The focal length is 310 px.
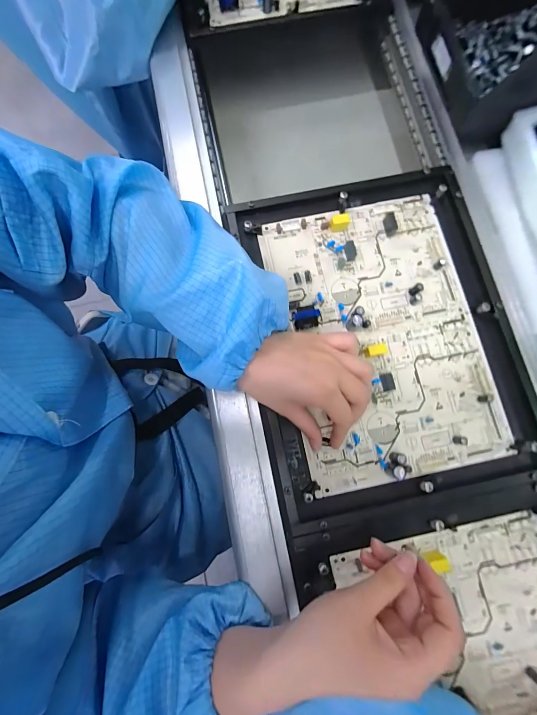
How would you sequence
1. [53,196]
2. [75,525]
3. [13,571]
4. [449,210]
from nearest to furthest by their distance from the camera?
1. [13,571]
2. [75,525]
3. [53,196]
4. [449,210]

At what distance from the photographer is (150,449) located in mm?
393

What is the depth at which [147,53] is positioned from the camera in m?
0.369

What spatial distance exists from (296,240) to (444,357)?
199 mm

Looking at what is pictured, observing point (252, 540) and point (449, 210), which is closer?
point (252, 540)

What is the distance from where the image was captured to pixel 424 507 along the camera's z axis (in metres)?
0.278

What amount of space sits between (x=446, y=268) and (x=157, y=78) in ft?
1.392

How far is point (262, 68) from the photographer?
0.529 m

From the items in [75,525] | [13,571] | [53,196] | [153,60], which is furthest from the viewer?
[153,60]

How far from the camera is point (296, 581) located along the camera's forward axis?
10.49 inches

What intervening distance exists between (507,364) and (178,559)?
17.52 inches

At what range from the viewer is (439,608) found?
0.203 metres

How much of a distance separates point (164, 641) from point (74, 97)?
787mm

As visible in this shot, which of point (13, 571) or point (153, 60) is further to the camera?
point (153, 60)

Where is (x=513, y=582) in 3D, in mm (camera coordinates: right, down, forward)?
(220, 202, 274)

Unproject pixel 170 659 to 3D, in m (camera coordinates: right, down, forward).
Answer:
(-0.073, 0.227, 0.230)

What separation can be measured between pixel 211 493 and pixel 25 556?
0.305 m

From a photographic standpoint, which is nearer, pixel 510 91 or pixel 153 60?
pixel 510 91

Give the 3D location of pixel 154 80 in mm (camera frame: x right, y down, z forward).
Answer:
(-142, -348, 384)

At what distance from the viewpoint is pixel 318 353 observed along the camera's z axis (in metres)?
0.250

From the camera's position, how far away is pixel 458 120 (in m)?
0.311

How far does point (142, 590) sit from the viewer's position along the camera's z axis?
0.275 m

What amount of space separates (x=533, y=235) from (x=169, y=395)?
1.565ft
